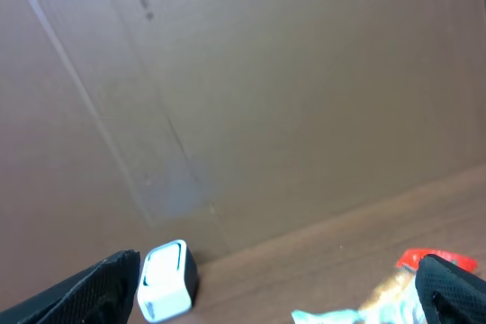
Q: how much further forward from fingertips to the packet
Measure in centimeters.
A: 13.8 cm
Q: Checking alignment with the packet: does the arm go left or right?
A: Right
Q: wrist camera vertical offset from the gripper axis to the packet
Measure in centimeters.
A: 18.9 cm down
